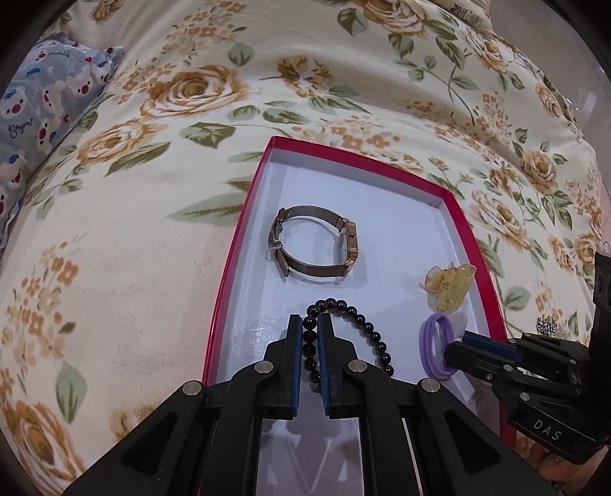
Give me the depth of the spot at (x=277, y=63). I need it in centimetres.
28.9
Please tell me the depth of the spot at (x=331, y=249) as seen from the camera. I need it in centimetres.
17.5
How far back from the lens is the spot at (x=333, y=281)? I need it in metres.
0.161
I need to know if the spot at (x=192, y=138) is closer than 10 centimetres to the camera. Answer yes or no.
No
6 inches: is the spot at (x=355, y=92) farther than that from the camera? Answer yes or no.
Yes
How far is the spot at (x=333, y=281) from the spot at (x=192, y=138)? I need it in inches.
10.0
